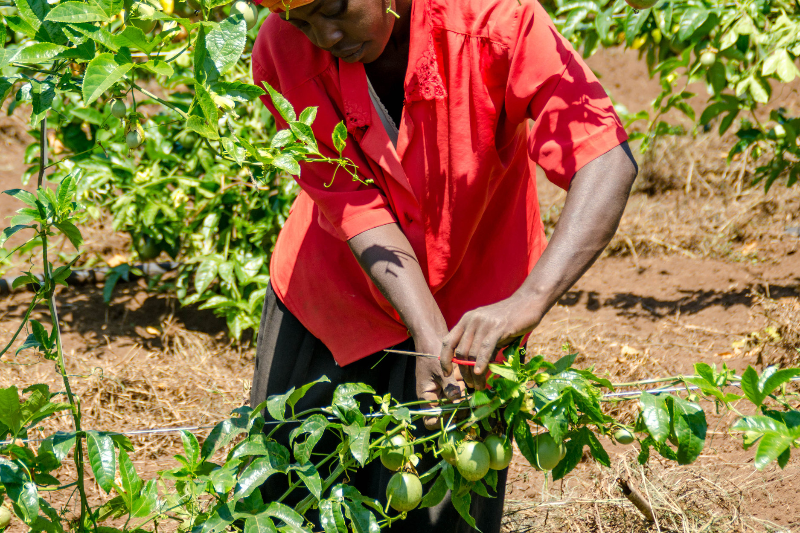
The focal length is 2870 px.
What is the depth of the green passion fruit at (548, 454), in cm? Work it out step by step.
Opposite edges: (548, 432), (548, 471)
Actual span ≈ 4.8 cm
Apparent span = 471 − 432 = 39 px
Depth = focal length × actual span / apparent span = 2870 × 4.8 / 39 = 353.2 cm
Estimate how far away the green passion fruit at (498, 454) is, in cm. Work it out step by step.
Opposite edges: (497, 435), (497, 470)
Actual span ≈ 4.4 cm
Apparent span = 470 − 435 = 35 px
Depth = focal length × actual span / apparent span = 2870 × 4.4 / 35 = 360.8 cm
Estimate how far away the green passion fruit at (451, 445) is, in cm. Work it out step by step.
Opposite edges: (457, 430), (448, 463)
Actual span ≈ 4.2 cm
Apparent span = √((457 − 448)² + (463 − 430)²) = 34 px
Depth = focal length × actual span / apparent span = 2870 × 4.2 / 34 = 354.5 cm
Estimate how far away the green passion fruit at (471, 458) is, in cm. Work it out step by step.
Opposite edges: (473, 441), (473, 481)
Actual span ≈ 5.1 cm
Apparent span = 481 − 441 = 40 px
Depth = focal length × actual span / apparent span = 2870 × 5.1 / 40 = 365.9 cm
